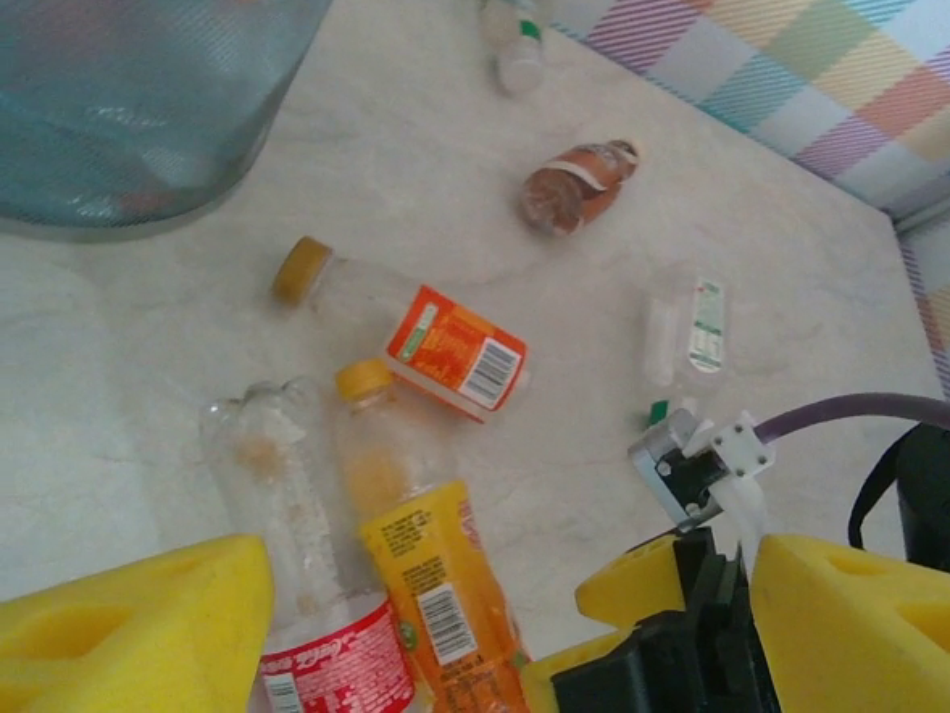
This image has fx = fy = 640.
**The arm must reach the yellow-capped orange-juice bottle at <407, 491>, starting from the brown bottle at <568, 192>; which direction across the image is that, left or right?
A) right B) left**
B

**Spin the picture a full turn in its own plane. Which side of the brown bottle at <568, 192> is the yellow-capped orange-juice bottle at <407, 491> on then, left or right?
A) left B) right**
A

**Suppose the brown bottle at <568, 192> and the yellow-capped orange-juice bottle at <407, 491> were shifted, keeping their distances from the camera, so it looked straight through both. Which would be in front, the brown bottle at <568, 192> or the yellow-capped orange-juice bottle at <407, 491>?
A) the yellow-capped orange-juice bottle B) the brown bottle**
A

